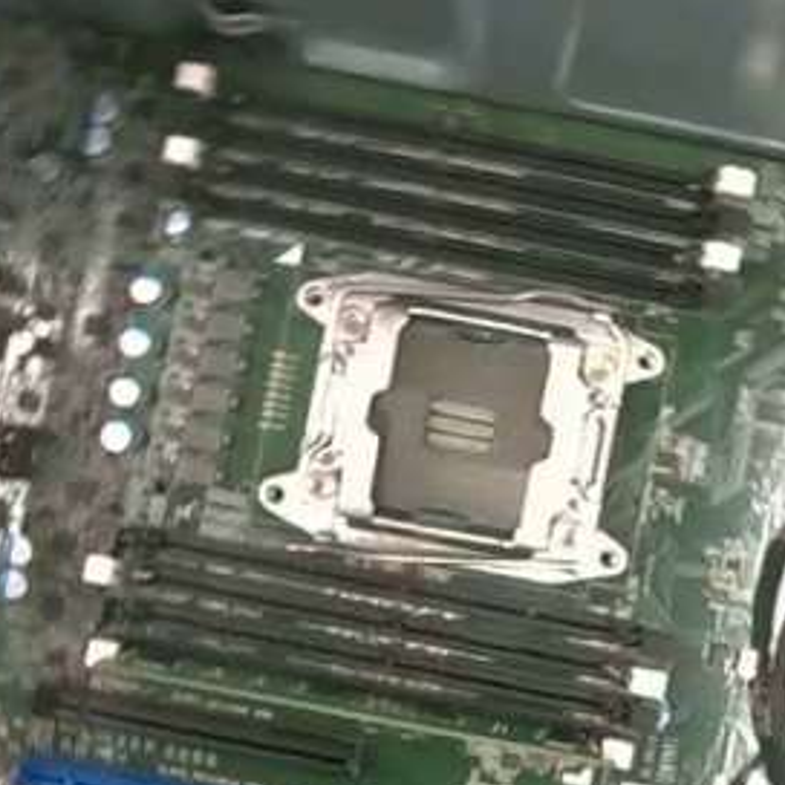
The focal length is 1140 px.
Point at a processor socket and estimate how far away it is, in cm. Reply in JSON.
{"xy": [460, 428], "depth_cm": 31.4}
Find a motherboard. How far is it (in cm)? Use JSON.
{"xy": [365, 434], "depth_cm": 31.0}
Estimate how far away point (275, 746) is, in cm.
31.1
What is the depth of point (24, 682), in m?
0.315
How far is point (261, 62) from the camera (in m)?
0.318
